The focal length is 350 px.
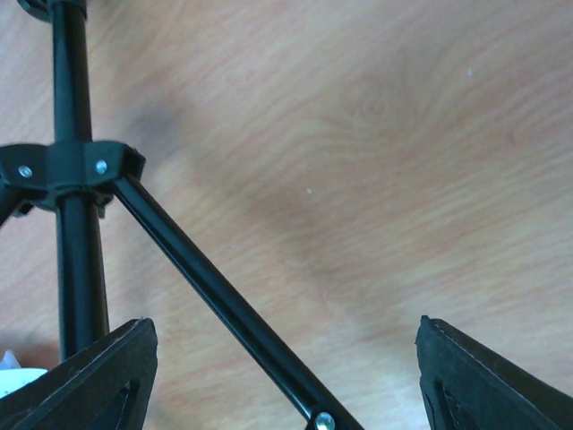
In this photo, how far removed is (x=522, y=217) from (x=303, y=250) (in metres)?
0.097

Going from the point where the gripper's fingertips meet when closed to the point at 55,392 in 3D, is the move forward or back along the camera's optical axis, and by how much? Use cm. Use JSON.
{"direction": "back", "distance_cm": 3.8}

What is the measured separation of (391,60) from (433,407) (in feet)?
0.465

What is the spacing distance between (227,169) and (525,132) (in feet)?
0.481

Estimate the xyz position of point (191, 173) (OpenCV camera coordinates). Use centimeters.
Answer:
(-5.8, -2.5, 22.2)

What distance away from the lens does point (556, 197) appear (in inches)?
5.22

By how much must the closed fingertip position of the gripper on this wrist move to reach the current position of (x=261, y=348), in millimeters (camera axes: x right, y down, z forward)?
(-9, 15, 30)

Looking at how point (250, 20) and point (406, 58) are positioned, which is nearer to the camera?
point (406, 58)

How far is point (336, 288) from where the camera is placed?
176 millimetres

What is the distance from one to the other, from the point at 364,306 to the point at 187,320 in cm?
11.7

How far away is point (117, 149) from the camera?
172 millimetres

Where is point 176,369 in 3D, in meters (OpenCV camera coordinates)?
(-0.070, 0.103, 0.229)

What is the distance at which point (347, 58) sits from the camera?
17.2cm

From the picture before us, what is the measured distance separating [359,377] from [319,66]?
0.156 metres

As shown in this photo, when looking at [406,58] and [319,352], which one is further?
[319,352]

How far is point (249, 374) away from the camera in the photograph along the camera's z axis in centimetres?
20.1

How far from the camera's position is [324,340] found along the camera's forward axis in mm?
179

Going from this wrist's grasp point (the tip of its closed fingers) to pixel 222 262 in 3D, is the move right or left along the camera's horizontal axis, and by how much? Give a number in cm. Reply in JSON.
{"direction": "left", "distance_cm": 3.7}

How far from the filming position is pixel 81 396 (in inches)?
2.45

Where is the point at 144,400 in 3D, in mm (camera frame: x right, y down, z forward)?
(-35, 47, 87)

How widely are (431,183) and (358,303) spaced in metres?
0.066

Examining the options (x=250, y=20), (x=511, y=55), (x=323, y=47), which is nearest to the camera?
(x=511, y=55)

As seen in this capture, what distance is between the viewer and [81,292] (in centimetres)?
15.6

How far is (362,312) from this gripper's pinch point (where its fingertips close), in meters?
0.084

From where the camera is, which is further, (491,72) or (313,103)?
(313,103)

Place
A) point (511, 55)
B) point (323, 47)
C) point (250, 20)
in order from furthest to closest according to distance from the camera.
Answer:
1. point (250, 20)
2. point (323, 47)
3. point (511, 55)

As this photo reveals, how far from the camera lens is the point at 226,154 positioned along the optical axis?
0.209 m
